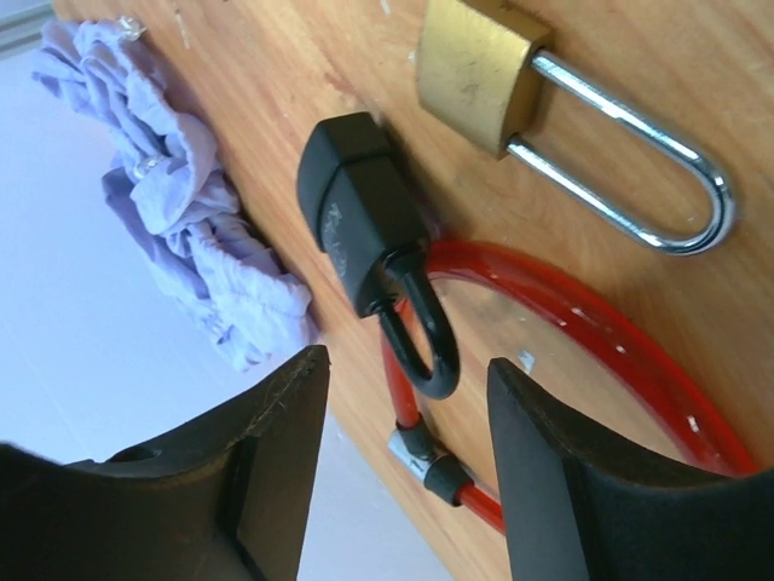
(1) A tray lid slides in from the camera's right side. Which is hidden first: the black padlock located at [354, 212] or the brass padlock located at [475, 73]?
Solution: the brass padlock
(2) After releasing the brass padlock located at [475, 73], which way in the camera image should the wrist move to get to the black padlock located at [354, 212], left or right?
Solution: left
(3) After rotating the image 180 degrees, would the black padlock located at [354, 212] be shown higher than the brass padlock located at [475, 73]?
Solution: yes
